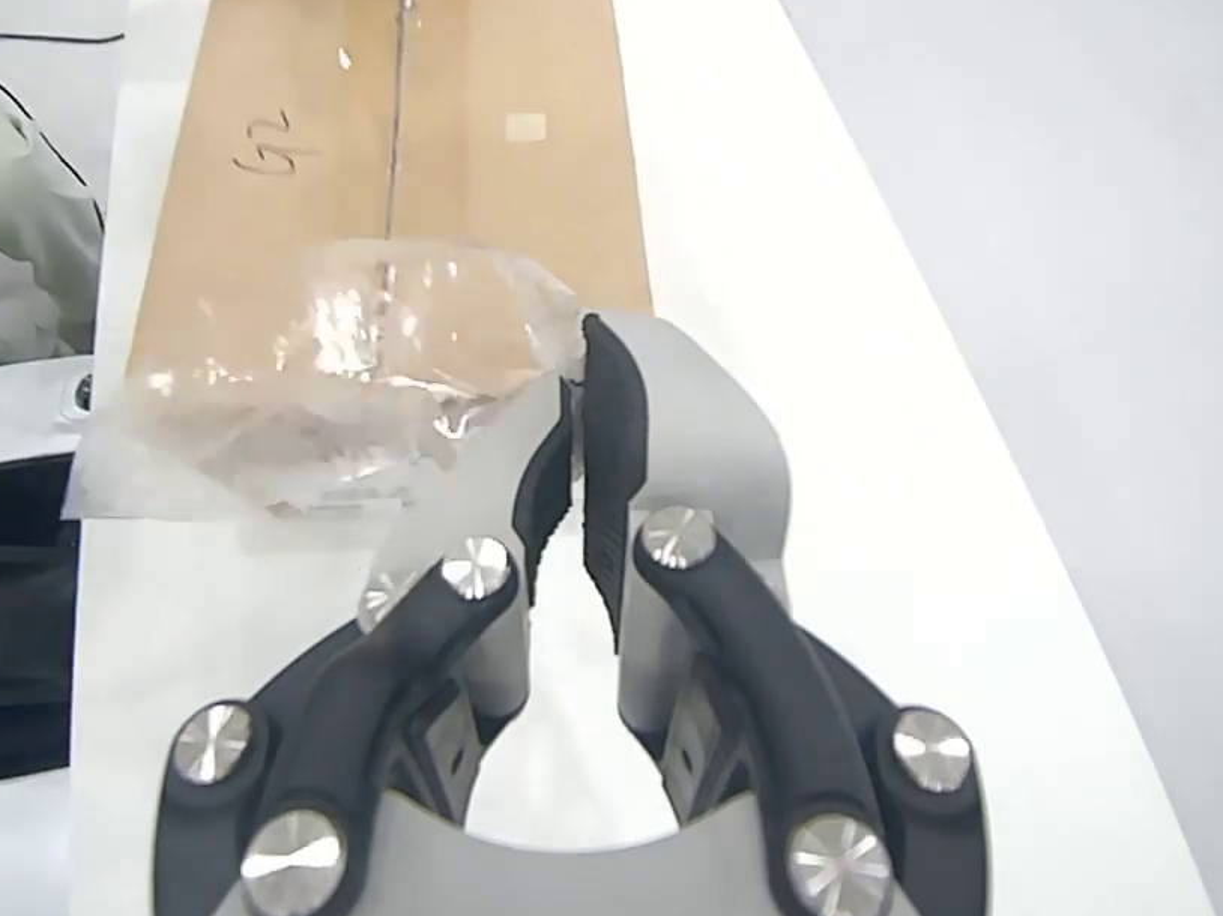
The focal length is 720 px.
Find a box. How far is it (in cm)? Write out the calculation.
Pixel: (507, 62)
Opposite edges: (170, 167), (627, 114)
Size in pixels = sqrt((627 - 170)^2 + (167 - 114)^2) = 460 px
True size ≈ 24.0 cm
Depth = focal length * true size / size in pixels = 720 * 24.0 / 460 = 37.6 cm
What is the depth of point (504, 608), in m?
0.081
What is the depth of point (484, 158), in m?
0.356
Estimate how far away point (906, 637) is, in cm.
40.8
